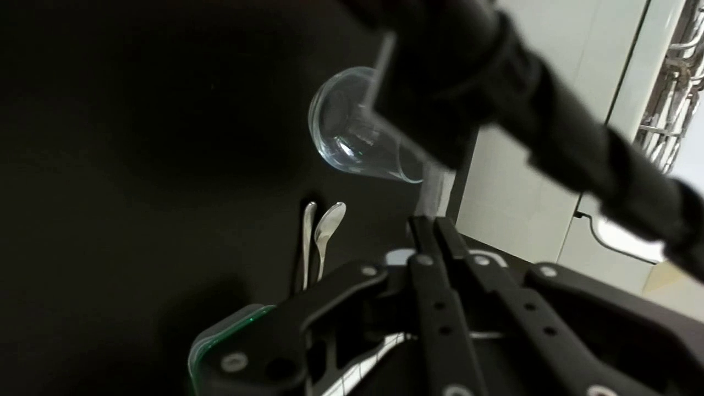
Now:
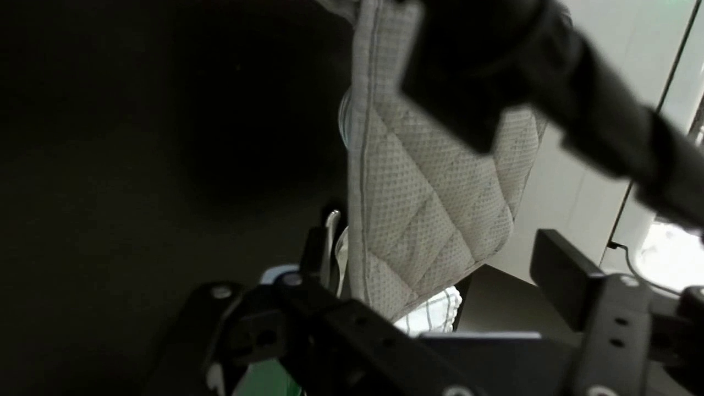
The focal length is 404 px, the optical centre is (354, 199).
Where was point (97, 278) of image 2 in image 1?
[104, 277]
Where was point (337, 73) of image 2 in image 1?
[304, 81]
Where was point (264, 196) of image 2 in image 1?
[245, 195]
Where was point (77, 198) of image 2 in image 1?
[81, 214]
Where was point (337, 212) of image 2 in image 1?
[314, 203]
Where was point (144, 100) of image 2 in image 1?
[132, 126]
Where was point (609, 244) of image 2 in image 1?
[575, 214]
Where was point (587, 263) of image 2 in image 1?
on the gripper
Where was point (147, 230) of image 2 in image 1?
[143, 234]
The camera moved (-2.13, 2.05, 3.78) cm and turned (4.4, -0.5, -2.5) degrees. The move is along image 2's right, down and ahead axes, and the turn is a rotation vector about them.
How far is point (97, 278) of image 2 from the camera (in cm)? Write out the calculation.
Same point in image 1: (104, 277)
Lens distortion: small
With the camera's turn undone = (104, 277) rotated by (-4.4, 0.5, 2.5) degrees = (101, 298)
Shift in y = 298 − 278 = 20 px
Pixels from centre = 298 − 199 = 99 px
Depth = (focal length × move down − pixels from centre × move ahead) / shift = (404 × 2.05 − 99 × 3.78) / 20 = (828.2 − 374.22) / 20 = 453.98 / 20 = 22.7 cm
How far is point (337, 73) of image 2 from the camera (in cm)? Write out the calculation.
Same point in image 1: (304, 81)
Lens distortion: small
With the camera's turn undone = (304, 81) rotated by (-4.4, 0.5, 2.5) degrees = (313, 112)
Shift in y = 112 − 73 = 39 px
Pixels from centre = 112 − 199 = -87 px
Depth = (focal length × move down − pixels from centre × move ahead) / shift = (404 × 2.05 − (-87) × 3.78) / 39 = (828.2 − (-328.86)) / 39 = 1157.06 / 39 = 29.7 cm
